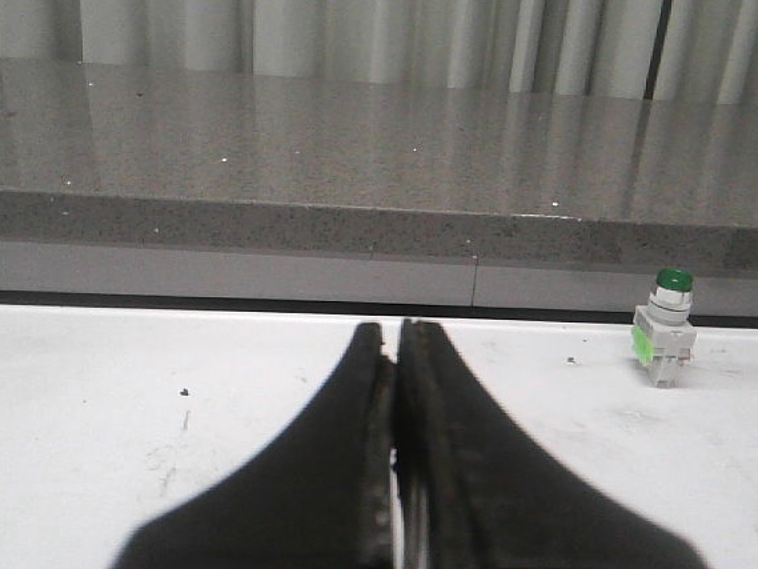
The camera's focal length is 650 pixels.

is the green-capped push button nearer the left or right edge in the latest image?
right
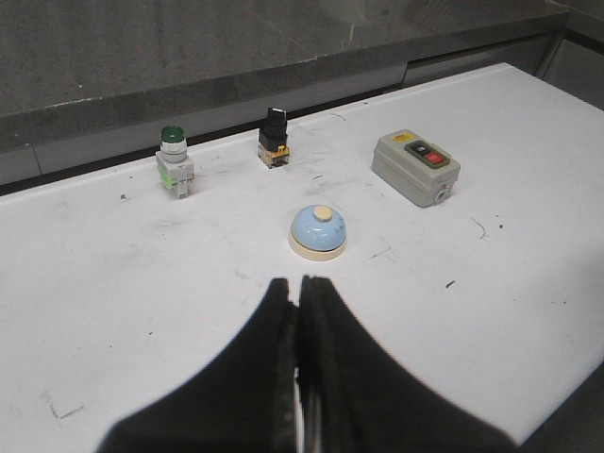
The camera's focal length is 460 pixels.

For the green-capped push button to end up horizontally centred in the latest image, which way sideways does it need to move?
right
